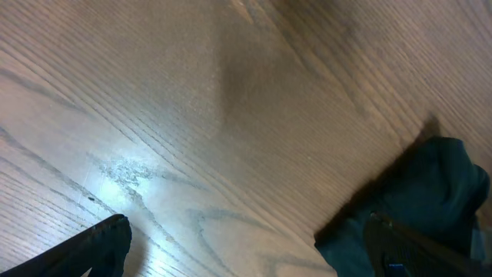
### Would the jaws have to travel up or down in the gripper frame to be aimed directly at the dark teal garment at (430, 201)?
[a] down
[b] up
a

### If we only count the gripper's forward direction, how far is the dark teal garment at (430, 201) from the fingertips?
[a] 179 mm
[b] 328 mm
a

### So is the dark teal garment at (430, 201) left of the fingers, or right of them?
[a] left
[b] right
b

